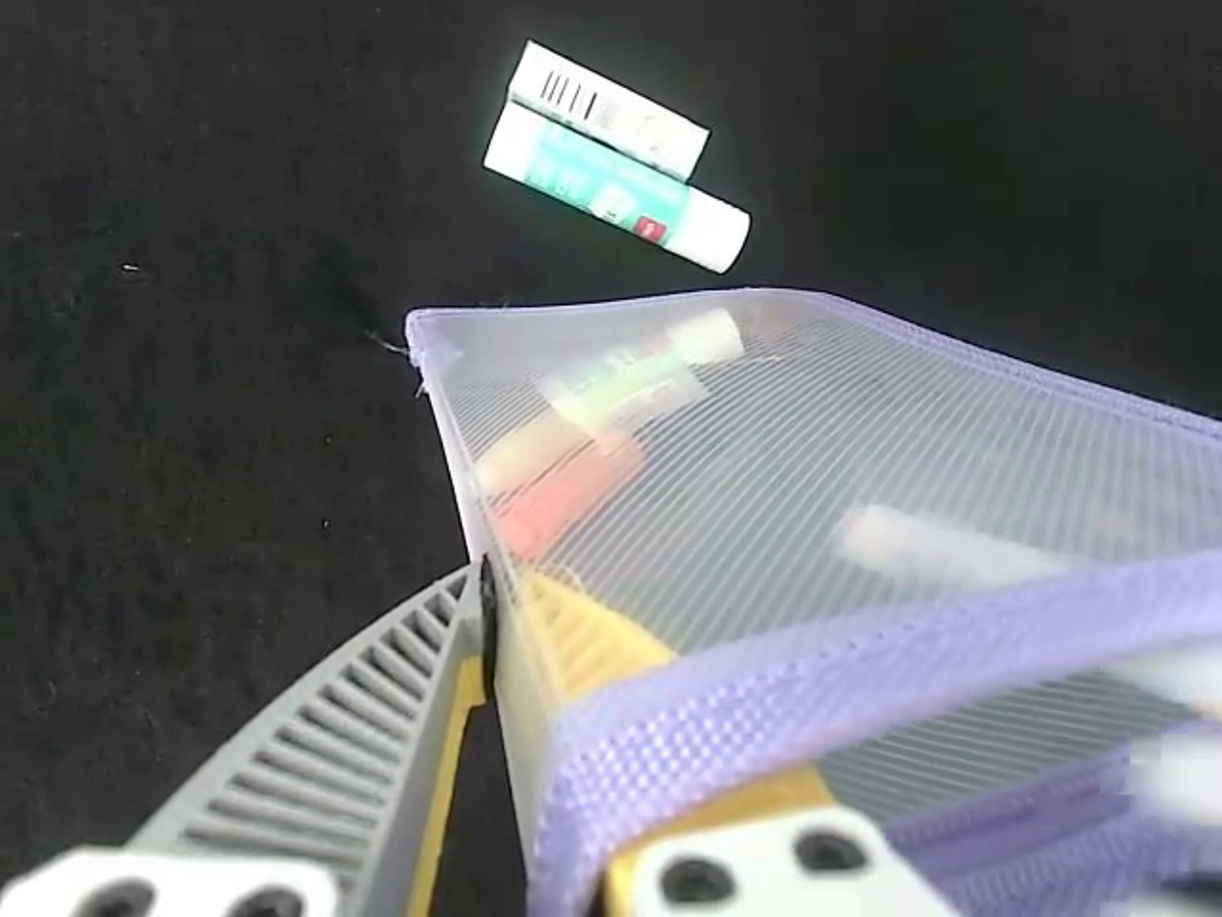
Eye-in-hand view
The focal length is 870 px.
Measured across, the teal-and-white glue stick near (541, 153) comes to 2.2 cm.
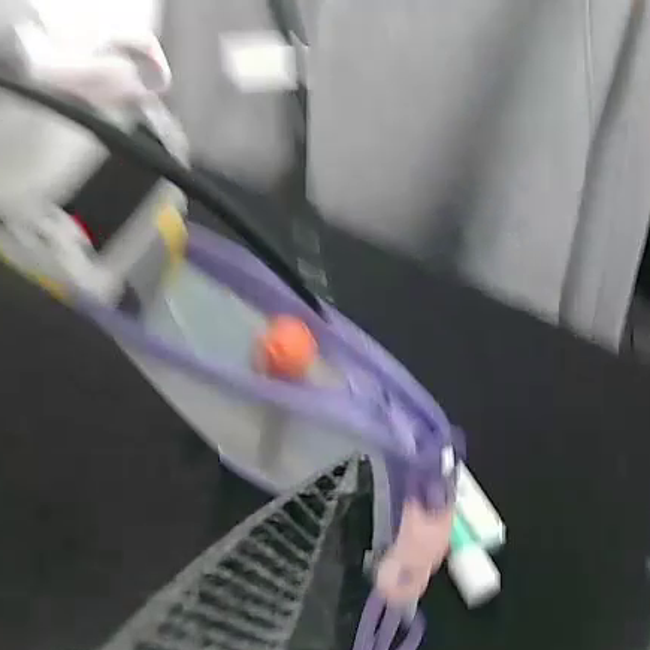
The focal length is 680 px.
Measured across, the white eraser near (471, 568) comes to 2.3 cm.
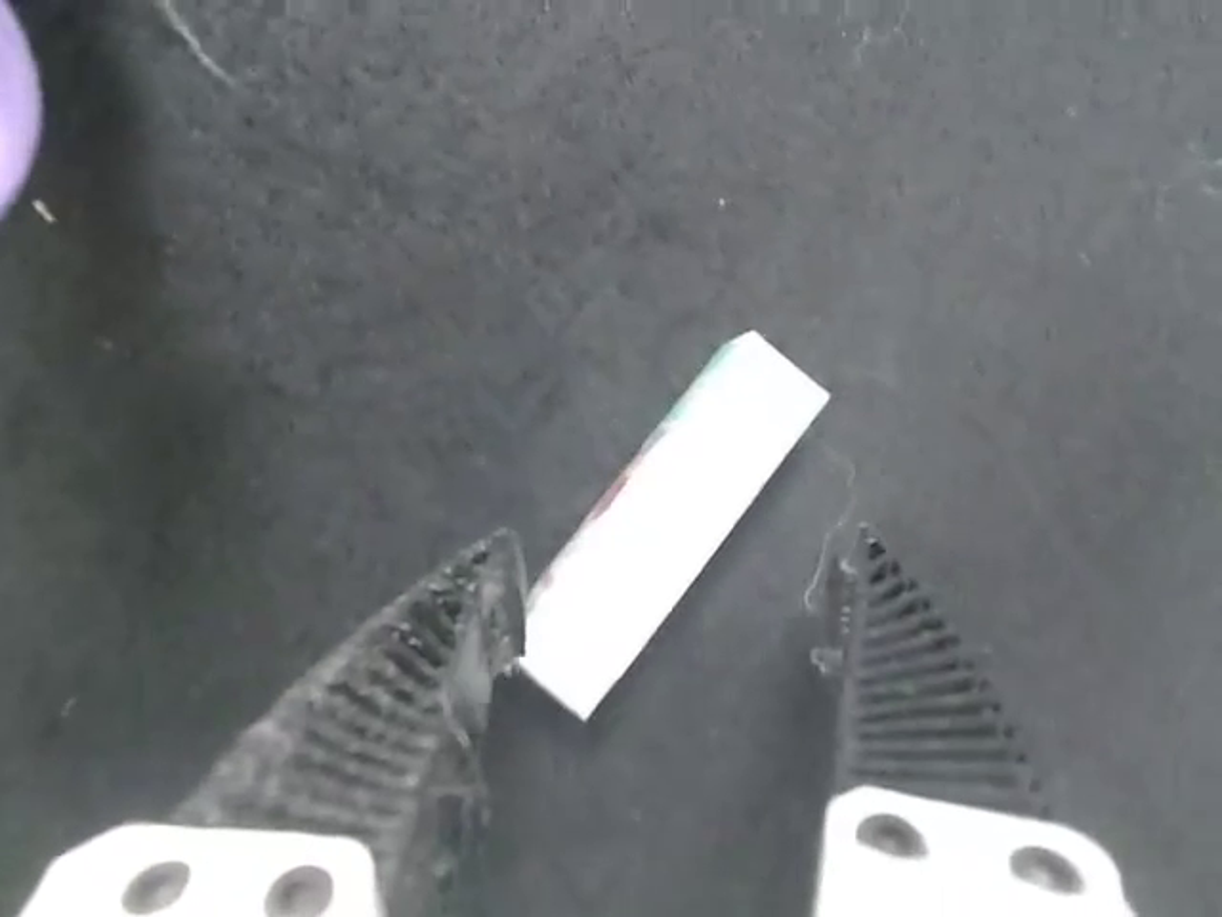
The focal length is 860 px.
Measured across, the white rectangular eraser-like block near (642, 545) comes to 2.1 cm.
